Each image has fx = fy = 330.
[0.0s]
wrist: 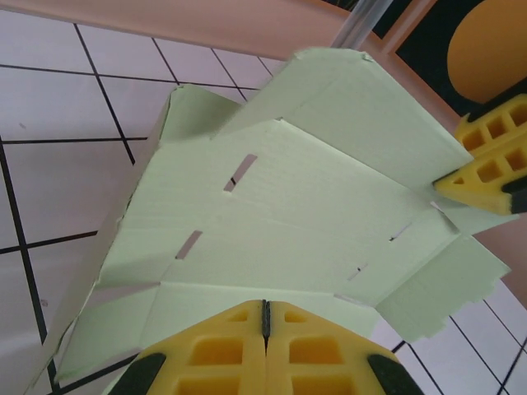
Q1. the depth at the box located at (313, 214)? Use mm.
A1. approx. 176 mm

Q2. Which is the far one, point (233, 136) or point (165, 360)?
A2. point (233, 136)

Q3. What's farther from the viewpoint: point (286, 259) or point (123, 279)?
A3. point (286, 259)

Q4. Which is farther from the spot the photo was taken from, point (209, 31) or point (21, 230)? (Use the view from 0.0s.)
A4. point (209, 31)

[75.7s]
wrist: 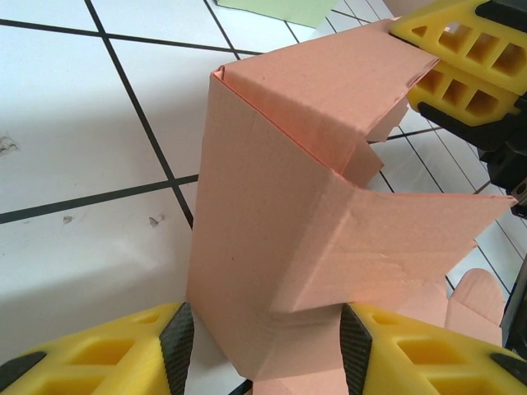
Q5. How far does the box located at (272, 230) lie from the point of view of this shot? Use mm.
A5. approx. 77 mm

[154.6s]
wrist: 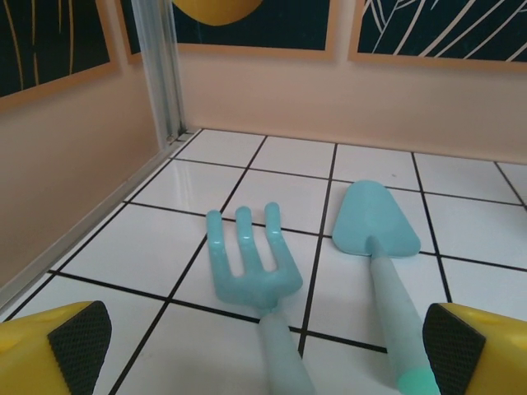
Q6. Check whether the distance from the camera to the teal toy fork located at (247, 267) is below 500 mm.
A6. yes

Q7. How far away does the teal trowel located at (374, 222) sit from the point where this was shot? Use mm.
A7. approx. 287 mm

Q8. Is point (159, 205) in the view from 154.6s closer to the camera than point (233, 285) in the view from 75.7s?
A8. no

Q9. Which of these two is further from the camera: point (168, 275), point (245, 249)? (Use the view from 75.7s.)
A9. point (168, 275)

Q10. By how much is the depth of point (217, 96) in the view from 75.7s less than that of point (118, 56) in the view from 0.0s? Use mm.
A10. 326 mm

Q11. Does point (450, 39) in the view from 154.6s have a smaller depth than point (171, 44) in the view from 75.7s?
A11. no

